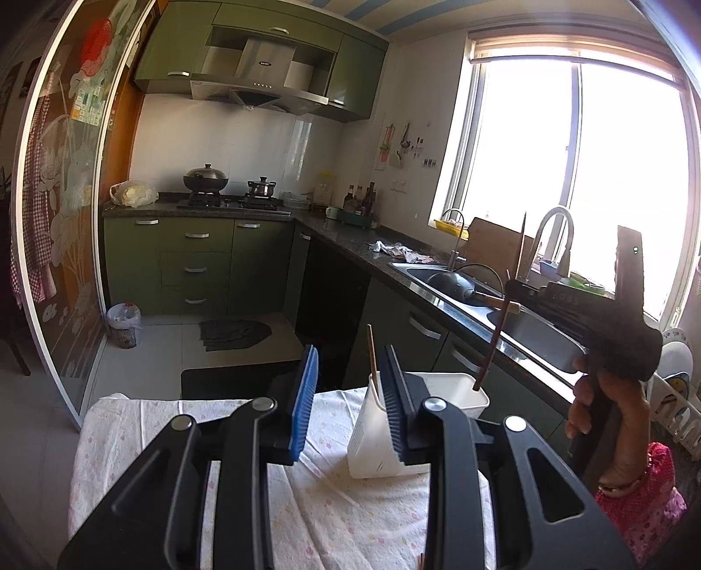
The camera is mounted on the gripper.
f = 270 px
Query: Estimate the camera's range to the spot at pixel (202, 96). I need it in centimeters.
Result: About 131.2 centimeters.
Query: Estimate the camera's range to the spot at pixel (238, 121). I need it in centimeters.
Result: About 162.8 centimeters.
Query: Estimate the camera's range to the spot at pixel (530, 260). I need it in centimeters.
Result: About 84.2 centimeters.
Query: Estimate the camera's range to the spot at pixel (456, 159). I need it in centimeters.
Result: About 135.8 centimeters.
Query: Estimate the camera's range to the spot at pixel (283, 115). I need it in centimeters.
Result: About 177.9 centimeters.
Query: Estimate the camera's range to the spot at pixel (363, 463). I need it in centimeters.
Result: About 27.8 centimeters.
